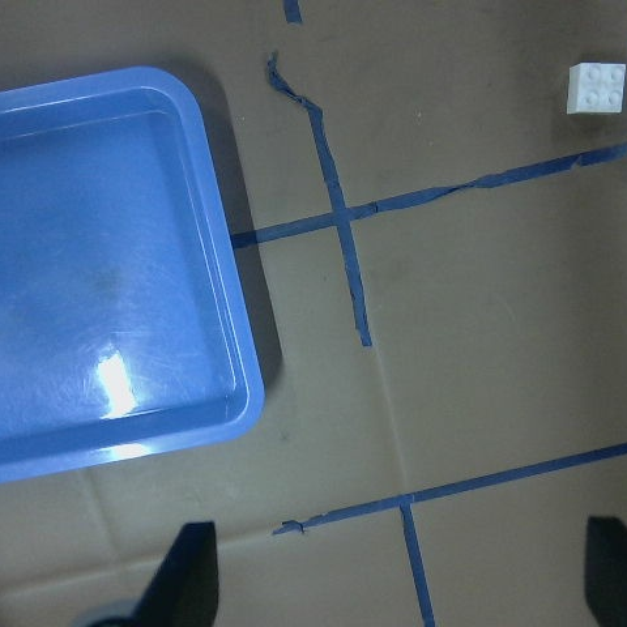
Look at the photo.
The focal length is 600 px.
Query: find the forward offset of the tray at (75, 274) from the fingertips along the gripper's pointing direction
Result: 293 mm.
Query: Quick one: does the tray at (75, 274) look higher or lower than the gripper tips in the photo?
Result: Higher.
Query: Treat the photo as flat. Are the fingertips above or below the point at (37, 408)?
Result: Below.
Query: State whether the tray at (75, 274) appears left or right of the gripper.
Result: Left.
